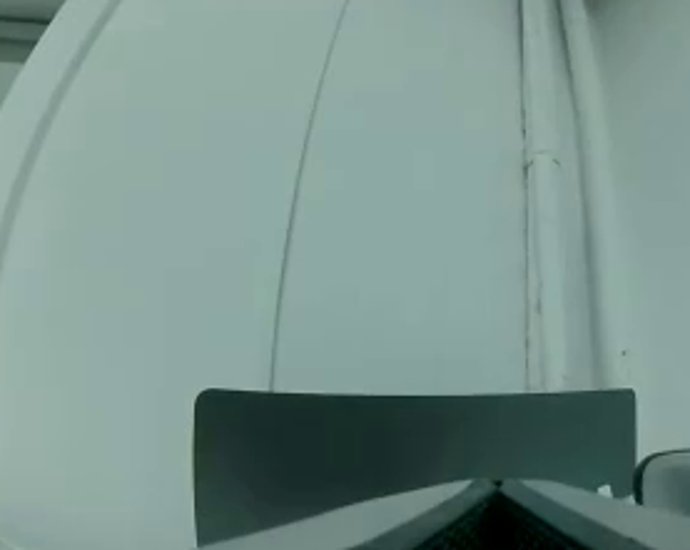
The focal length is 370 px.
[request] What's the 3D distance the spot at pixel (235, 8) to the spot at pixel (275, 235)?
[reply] 0.519 m
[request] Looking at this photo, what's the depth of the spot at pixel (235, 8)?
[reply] 0.758 m
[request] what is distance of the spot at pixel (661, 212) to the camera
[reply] 0.807 m
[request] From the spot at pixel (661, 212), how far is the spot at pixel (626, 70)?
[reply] 0.607 m
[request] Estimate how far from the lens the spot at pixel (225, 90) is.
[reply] 0.711 m
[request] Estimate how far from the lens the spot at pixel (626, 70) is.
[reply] 0.998 m
